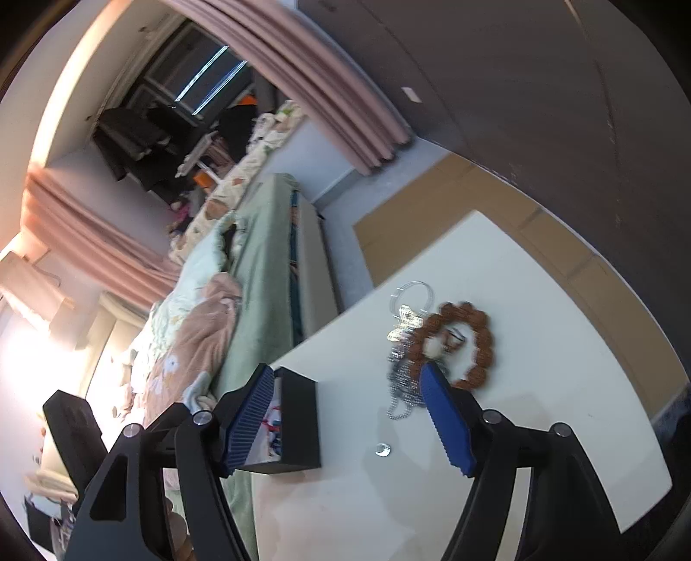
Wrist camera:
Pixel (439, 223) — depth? That's 98.4 centimeters.
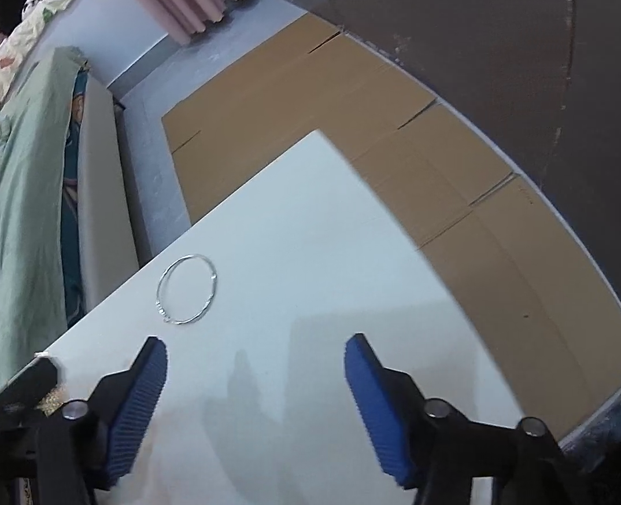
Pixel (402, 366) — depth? That's 16.7 centimeters.
